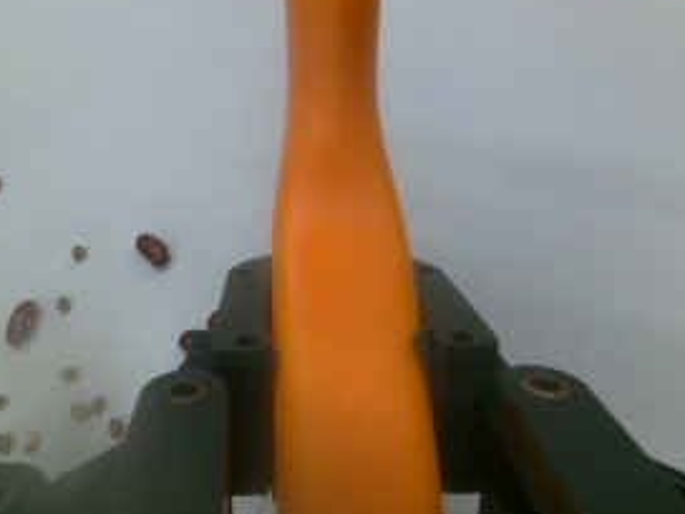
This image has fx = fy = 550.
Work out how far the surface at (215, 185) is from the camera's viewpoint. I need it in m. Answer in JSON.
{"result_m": 0.203}
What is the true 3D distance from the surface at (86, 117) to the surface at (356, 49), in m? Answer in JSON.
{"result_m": 0.176}
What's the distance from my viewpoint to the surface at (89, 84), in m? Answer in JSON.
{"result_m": 0.239}
